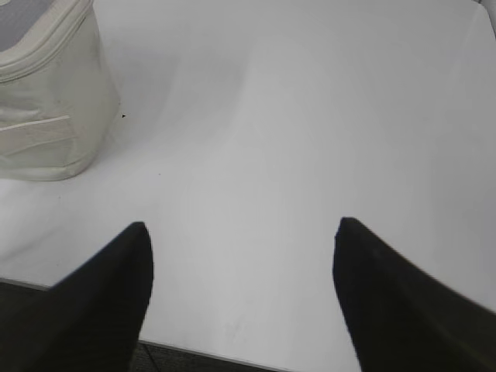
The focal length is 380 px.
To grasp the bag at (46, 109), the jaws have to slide left.
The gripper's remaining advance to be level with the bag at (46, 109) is 19.8 cm.
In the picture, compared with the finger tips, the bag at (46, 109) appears higher.
